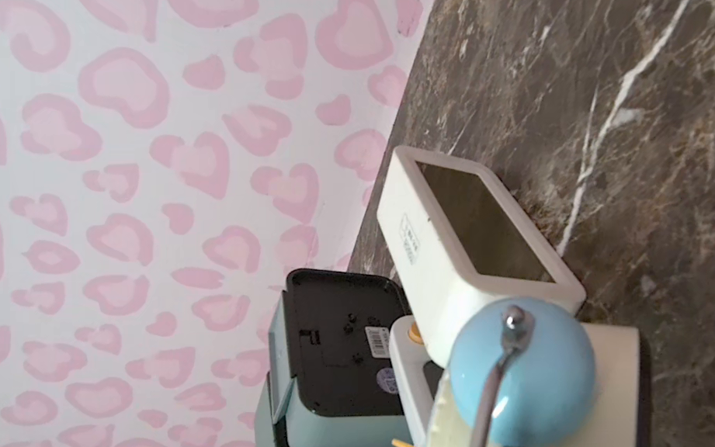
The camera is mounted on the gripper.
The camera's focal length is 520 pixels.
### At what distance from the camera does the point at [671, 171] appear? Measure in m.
Roughly 0.200 m.

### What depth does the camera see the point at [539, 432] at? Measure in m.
Roughly 0.091 m.

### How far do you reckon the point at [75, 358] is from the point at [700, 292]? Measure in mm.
Roughly 695 mm.

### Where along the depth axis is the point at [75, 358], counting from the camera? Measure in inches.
Roughly 27.1 in.

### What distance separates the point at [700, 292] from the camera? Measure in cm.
Roughly 17.9 cm.

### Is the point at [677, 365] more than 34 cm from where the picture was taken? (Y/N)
N.

